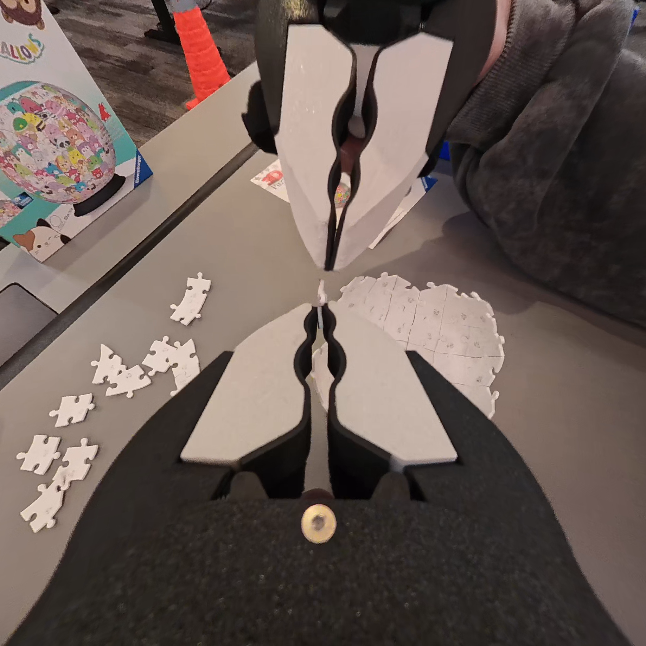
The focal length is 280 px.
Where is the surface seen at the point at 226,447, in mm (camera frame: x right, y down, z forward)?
(-22, 29, 65)

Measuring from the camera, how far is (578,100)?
0.666 ft

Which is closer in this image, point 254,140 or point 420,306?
point 254,140

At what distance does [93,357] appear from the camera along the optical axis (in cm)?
29.3

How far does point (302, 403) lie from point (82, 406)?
0.299 meters

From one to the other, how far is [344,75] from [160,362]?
27.8 cm

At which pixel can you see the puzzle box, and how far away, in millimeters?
(40,135), 307 millimeters

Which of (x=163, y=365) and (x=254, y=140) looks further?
(x=163, y=365)

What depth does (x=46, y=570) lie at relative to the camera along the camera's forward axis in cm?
21.3

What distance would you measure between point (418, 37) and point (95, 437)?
1.160 feet

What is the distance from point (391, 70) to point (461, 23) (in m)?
0.029

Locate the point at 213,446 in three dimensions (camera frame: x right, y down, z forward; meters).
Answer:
(-0.025, 0.029, 0.065)

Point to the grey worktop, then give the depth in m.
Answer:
[241,252], 0.345 m

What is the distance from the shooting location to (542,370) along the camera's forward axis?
0.258 metres

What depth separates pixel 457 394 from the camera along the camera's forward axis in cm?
7.9

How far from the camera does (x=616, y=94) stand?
0.211 meters

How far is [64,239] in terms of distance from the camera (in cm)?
36.6

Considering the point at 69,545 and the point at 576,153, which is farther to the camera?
the point at 576,153

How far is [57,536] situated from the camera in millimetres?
223
